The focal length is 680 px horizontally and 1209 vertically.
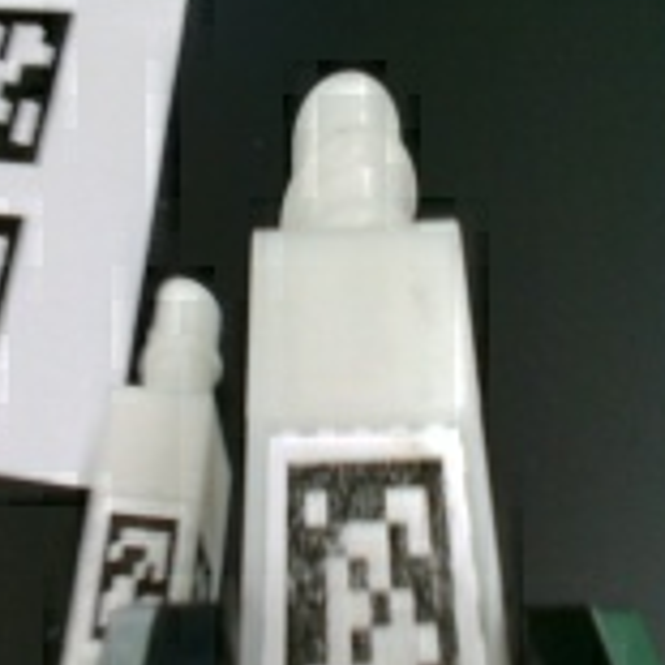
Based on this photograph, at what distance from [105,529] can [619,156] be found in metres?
0.20

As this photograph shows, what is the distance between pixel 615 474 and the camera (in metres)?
0.22

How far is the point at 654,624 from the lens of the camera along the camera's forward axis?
0.679 feet

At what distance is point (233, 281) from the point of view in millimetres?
248

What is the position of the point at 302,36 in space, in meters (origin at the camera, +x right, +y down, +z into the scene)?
(-0.013, -0.071, 0.287)

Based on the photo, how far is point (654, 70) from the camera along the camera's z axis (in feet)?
0.90

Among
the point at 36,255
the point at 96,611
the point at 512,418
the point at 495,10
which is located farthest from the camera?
the point at 495,10

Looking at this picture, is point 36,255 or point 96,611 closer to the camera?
point 96,611

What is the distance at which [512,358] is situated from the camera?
0.24 metres

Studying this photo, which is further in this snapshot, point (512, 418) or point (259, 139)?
point (259, 139)

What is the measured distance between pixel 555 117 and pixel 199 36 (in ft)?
0.49

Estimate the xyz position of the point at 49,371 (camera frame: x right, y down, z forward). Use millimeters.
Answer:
(-100, 8, 239)

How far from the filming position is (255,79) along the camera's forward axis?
280 millimetres

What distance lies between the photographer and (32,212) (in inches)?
10.27

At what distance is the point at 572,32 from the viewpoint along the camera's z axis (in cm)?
28.3

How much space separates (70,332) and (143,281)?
27 mm

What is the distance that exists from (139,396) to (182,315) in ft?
0.08

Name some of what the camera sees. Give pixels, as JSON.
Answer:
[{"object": "rounded peg", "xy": [345, 143]}]
